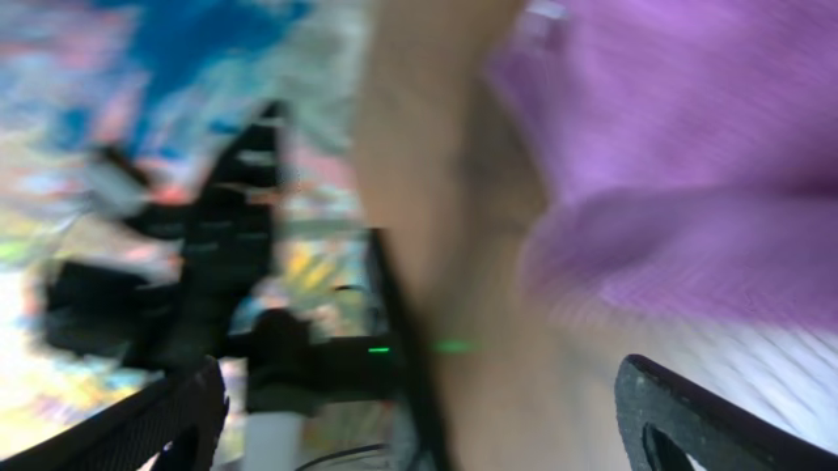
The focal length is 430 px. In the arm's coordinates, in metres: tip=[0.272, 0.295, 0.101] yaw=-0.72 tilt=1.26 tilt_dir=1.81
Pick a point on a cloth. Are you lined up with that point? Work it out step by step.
Cloth: at (671, 97)
Spot straight below the gripper: (754, 361)
Gap right in the image ≈ -0.021 m
Gap up in the image ≈ 0.101 m
Image right, in the arm's axes = (cos(yaw), sin(yaw)) = (cos(-0.72), sin(-0.72)) = (0.752, -0.659)
Image up, in the arm's axes = (-sin(yaw), cos(yaw)) = (0.659, 0.752)
Move = gap right × image right + gap up × image up = -0.021 × (0.752, -0.659) + 0.101 × (0.659, 0.752) = (0.051, 0.090) m
Goal = tip + move = (0.272, 0.295) + (0.051, 0.090) = (0.323, 0.385) m
Distance to move = √(0.051² + 0.090²) = 0.103 m
Lined up (within 0.02 m)? 0.103 ≥ 0.02, so no
